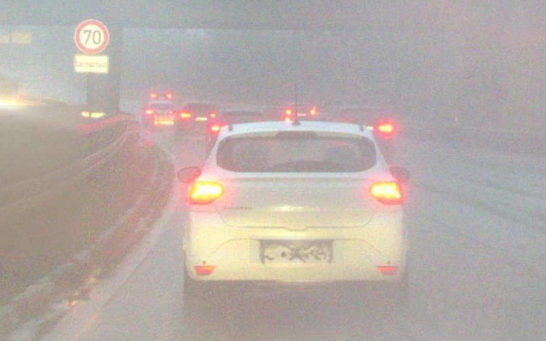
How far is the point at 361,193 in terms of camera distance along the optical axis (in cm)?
1632

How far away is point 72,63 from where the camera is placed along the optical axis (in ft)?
165

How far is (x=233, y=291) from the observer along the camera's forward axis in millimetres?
16322

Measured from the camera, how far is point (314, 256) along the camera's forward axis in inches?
641

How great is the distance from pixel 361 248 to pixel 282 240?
1.86 feet

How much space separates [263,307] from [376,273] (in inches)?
33.1

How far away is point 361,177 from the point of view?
53.6 ft

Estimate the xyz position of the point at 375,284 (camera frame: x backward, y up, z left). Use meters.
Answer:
(-16.34, -0.81, -0.73)

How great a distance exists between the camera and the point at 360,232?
1630cm

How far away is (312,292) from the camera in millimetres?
16288

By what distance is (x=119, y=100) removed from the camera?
50470 mm

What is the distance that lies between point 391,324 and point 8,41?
34.8 metres

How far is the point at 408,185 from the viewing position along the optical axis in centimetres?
1641

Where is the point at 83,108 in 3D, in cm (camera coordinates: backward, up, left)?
(-5047, 134, 414)

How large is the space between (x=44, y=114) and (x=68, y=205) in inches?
79.8

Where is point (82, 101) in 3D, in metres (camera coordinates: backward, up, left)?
(-50.45, 1.50, 4.16)
